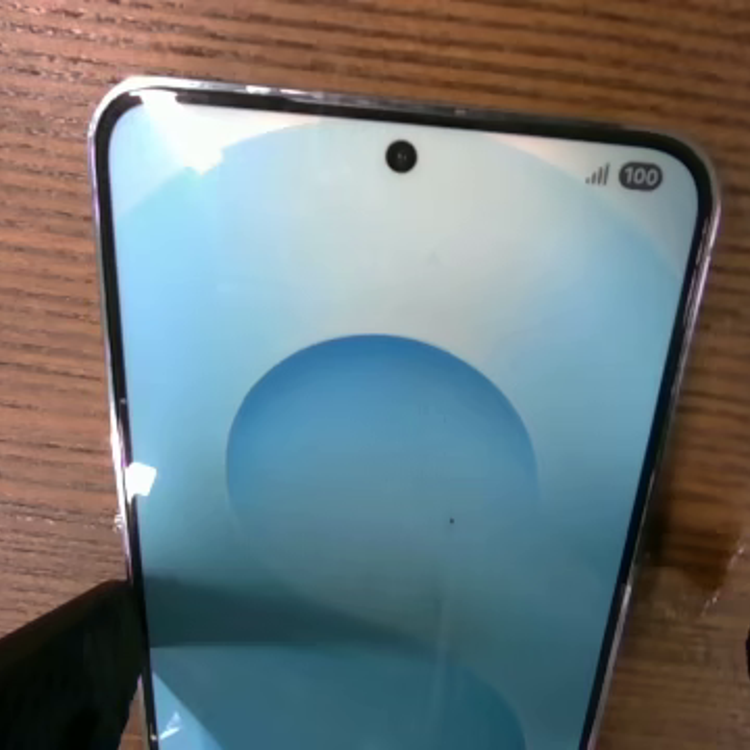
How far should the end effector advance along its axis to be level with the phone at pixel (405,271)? 11 millimeters.
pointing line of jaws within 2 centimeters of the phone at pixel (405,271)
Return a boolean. False
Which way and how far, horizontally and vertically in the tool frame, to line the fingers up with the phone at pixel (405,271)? 5 millimeters to the left, 47 millimeters up.
